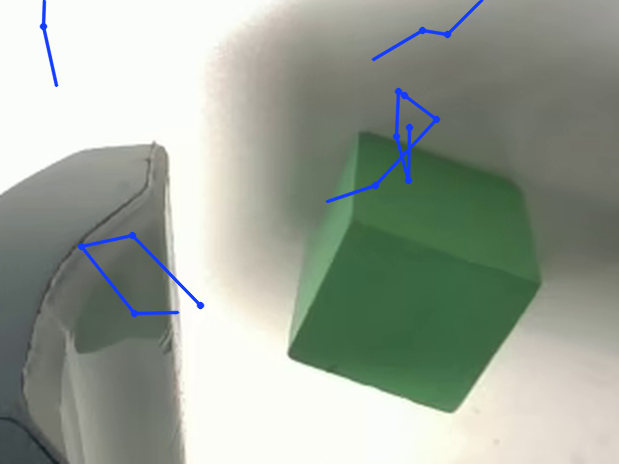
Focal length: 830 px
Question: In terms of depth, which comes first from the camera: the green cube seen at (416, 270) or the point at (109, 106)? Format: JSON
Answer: {"answer": "green cube seen at (416, 270)"}

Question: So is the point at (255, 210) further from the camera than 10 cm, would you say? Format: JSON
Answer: {"answer": true}

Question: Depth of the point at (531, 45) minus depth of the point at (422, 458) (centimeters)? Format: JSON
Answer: {"answer_cm": -7.3}

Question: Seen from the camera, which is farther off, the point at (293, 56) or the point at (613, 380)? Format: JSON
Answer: {"answer": "point at (613, 380)"}

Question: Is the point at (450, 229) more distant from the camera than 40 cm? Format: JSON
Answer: {"answer": false}

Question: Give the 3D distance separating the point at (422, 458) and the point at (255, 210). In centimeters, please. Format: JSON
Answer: {"answer_cm": 9.8}

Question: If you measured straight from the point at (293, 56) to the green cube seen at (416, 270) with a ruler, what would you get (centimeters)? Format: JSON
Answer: {"answer_cm": 5.7}

